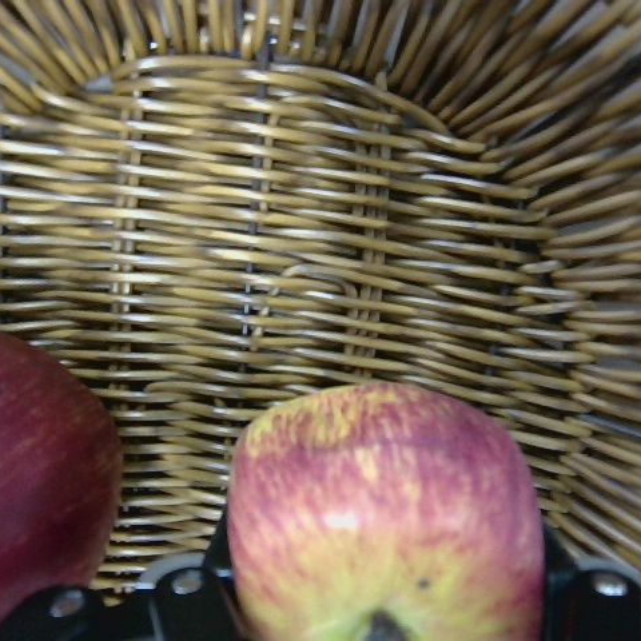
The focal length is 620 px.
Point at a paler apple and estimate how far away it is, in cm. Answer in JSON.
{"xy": [385, 520], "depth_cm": 11.4}
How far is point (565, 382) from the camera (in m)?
0.20
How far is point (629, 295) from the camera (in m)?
0.19
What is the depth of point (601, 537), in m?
0.20
